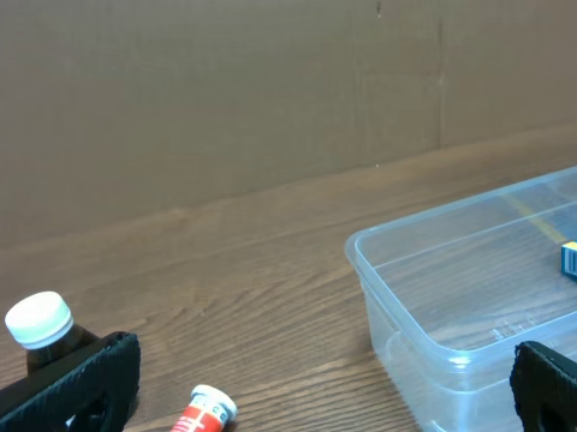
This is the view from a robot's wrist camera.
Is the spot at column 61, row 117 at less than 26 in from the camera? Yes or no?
yes
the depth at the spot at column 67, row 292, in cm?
approximately 46 cm
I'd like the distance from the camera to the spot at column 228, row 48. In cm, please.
approximately 53 cm
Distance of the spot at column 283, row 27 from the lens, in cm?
approximately 53 cm
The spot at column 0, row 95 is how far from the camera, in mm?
approximately 507 mm
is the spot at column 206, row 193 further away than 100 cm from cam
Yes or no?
no
